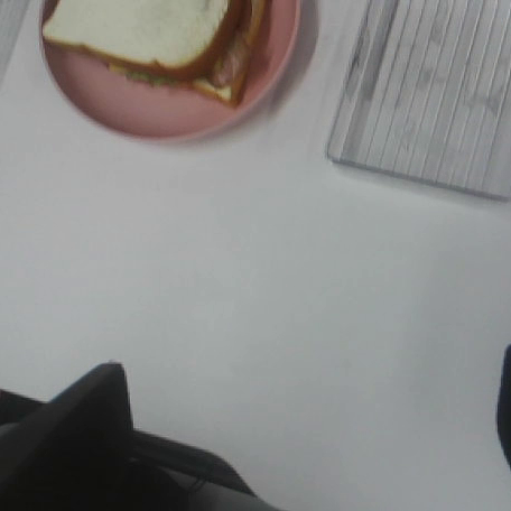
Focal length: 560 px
how far to the sandwich from the fingertips
I need it in metres. Tell me briefly. About 0.340 m from the sandwich.
how far to the plate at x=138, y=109 from the fingertips
I need it in metres. Tell me briefly. About 0.382 m from the plate.
